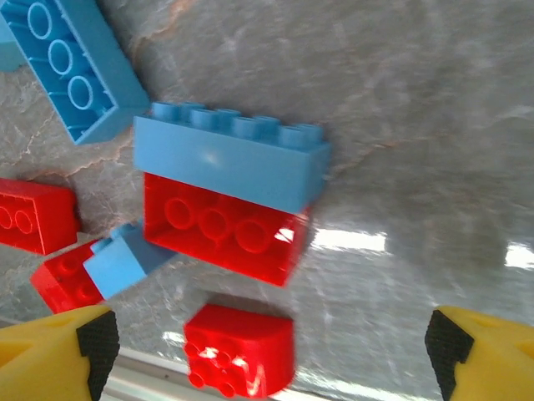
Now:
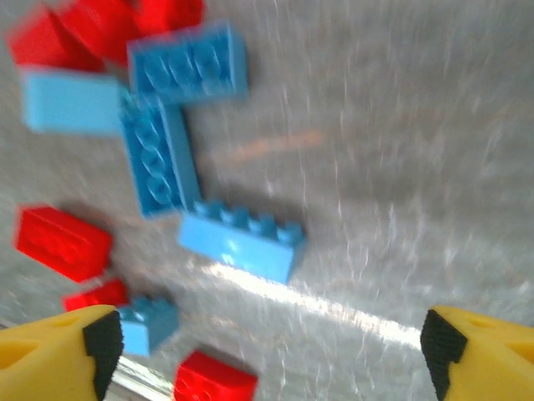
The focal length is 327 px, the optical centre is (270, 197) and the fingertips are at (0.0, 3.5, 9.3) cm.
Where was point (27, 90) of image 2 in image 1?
out of view
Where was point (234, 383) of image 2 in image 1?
[261, 332]
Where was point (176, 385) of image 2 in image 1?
[186, 349]
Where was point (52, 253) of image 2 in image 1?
[5, 227]
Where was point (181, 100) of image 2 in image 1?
out of view
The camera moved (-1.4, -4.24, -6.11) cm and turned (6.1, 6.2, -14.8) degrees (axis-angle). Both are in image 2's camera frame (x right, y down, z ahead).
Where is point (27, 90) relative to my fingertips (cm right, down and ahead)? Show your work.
Same point in image 1: out of view, so can't triangulate
Estimated depth ≈ 17.9 cm
Right of the camera = (x - centre x) · depth / focal length = (27 - 270) · 17.9 / 327 = -13.3 cm
Down from the camera = (y - centre y) · depth / focal length = (90 - 197) · 17.9 / 327 = -5.9 cm
Offset = (right, down, depth) - fingertips = (-13.3, -5.9, 17.9) - (0.0, 3.5, 9.3) = (-13.3, -9.4, 8.6) cm
Between the fingers? no
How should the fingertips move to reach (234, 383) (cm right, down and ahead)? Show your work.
Same point in image 1: (261, 332)
Lens distortion: small
With the camera's turn undone = (261, 332) rotated by (-6.1, -6.2, 14.8) degrees = (183, 365)
Shift in x = 183 - 234 = -51 px
Pixels from centre = 183 - 270 = -87 px
Depth = (focal length · move right - pixels from centre · move ahead) / shift = (327 · (-1.4) - (-87) · (-6.11)) / (-51) = (-457.8 - 531.57) / (-51) = -989.37 / (-51) = 19.4 cm
Right of the camera = (x - centre x) · depth / focal length = (234 - 270) · 19.4 / 327 = -2.1 cm
Down from the camera = (y - centre y) · depth / focal length = (383 - 197) · 19.4 / 327 = 11.0 cm
Offset = (right, down, depth) - fingertips = (-2.1, 11.0, 19.4) - (0.0, 3.5, 9.3) = (-2.1, 7.5, 10.1) cm
Between the fingers? no
